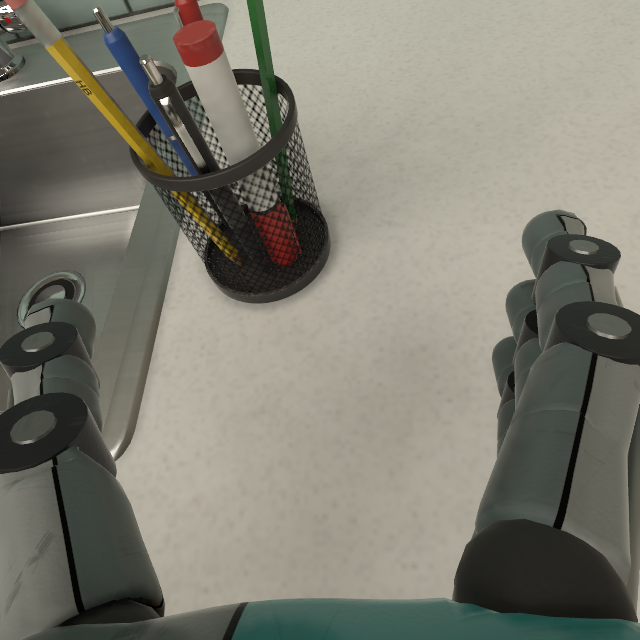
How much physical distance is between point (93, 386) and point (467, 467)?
16.4cm

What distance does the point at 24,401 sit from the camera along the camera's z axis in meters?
0.09

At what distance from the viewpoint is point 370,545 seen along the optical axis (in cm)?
19.3

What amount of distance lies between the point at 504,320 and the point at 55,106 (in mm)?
529

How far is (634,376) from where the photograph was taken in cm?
6.2

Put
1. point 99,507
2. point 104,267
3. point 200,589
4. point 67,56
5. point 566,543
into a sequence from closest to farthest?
point 566,543 < point 99,507 < point 67,56 < point 200,589 < point 104,267

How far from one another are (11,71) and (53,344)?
56.6cm

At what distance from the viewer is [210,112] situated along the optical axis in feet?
0.62

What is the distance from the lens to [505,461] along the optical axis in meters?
0.05

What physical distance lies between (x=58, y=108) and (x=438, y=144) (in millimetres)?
435

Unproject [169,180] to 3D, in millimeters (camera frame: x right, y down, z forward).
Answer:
(-65, -60, 192)

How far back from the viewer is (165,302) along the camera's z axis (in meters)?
0.29

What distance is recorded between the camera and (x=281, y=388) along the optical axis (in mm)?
239

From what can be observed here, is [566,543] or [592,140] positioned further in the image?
[592,140]

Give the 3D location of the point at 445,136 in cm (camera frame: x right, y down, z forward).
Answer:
(8.9, -13.0, 31.6)

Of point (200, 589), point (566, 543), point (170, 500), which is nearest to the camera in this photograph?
point (566, 543)

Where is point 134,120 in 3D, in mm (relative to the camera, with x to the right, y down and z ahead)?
(-212, -228, 509)

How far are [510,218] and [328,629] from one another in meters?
0.27

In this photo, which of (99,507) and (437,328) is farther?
(437,328)

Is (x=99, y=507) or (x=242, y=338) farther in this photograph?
(x=242, y=338)

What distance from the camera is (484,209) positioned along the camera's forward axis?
276 millimetres

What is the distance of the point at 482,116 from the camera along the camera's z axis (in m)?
0.32

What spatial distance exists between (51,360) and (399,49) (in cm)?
39.7
